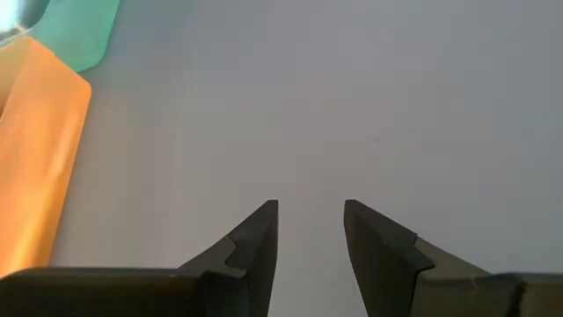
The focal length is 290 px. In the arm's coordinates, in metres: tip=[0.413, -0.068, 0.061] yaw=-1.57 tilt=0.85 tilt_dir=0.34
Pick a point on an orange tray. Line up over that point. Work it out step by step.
Orange tray: pixel (46, 92)
Spot straight below the gripper: (342, 238)
Error right in the picture ≈ -0.260 m
Error up in the picture ≈ 0.144 m
Picture right, in the arm's axes = (cos(yaw), sin(yaw)) = (cos(-1.57), sin(-1.57)) = (0.001, -1.000)
Picture up, in the arm's axes = (-sin(yaw), cos(yaw)) = (1.000, 0.001)
Move = error right × picture right + error up × picture up = -0.260 × (0.001, -1.000) + 0.144 × (1.000, 0.001) = (0.144, 0.260) m
Goal = tip + move = (0.413, -0.068) + (0.144, 0.260) = (0.557, 0.192) m
Length of the move = √(0.144² + 0.260²) = 0.297 m
Lined up before moving (within 0.02 m)? 0.297 ≥ 0.02, so no
